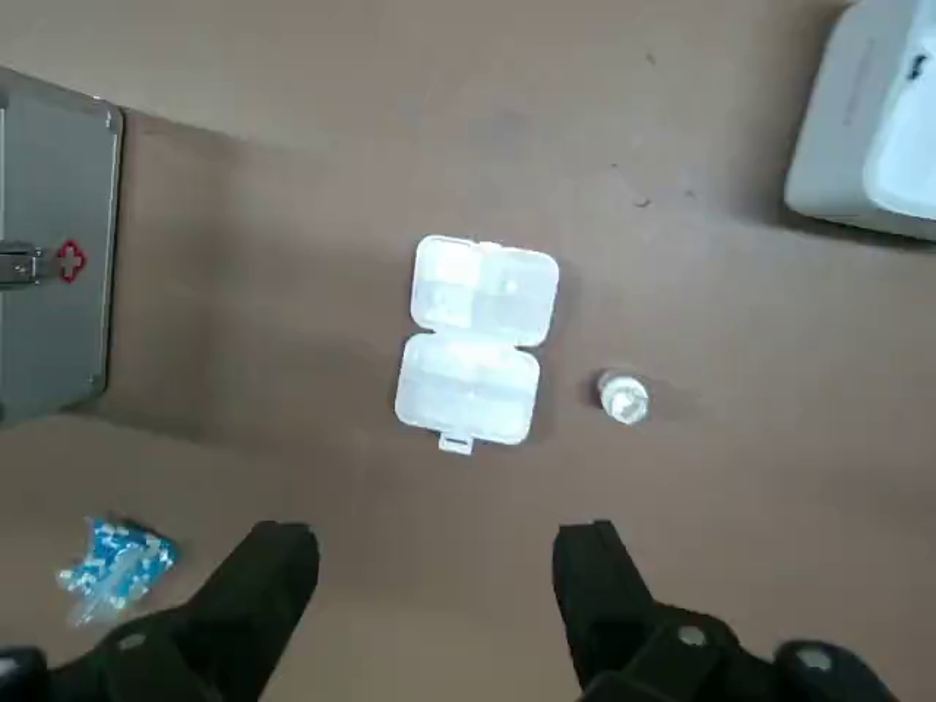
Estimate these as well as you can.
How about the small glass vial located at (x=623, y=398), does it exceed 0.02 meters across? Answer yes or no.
yes

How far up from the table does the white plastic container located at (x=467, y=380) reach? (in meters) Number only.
0.028

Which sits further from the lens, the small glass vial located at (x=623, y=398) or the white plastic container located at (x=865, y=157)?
small glass vial

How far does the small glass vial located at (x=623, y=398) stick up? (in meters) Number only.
0.049

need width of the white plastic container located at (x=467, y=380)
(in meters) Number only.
0.101

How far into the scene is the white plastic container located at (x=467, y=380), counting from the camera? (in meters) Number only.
0.460

